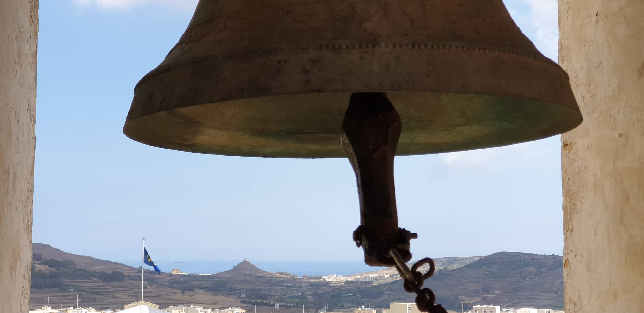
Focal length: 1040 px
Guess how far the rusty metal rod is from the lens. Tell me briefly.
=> The camera is separated from the rusty metal rod by 1.62 meters.
